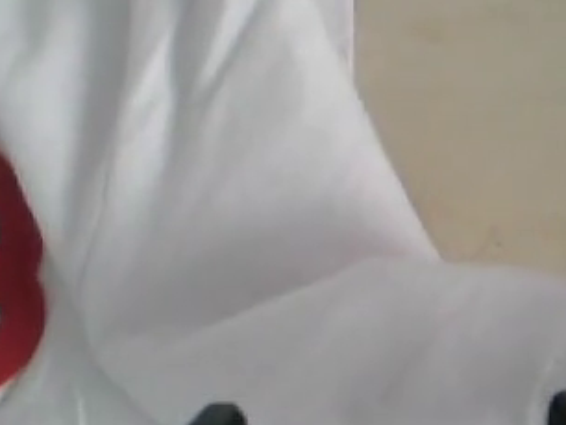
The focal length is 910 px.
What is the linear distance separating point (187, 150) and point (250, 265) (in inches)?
1.28

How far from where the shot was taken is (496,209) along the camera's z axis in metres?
0.196

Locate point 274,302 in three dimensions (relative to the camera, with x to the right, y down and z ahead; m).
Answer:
(-0.002, 0.019, 0.196)

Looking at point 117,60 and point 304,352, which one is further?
point 117,60

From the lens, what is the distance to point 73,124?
23.2 centimetres

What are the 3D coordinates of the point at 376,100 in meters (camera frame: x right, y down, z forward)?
(0.022, -0.026, 0.210)

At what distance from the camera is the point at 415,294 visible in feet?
0.613

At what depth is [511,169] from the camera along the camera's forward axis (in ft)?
0.642

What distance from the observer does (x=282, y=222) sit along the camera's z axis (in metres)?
0.209

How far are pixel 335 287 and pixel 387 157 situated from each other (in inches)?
1.37

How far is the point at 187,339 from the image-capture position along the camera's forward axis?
0.201m

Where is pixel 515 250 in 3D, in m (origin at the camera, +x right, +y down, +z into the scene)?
(0.050, 0.008, 0.193)

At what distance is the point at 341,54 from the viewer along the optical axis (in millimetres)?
213

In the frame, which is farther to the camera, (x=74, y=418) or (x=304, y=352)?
(x=74, y=418)

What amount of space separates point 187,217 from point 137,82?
0.116 feet

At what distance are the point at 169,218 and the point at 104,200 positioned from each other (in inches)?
0.69

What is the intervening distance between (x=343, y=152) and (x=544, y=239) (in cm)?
4.9

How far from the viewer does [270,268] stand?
20.5 cm

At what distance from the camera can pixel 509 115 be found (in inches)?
7.76

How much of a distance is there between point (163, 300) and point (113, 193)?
0.030 metres

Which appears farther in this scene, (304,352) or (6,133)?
(6,133)
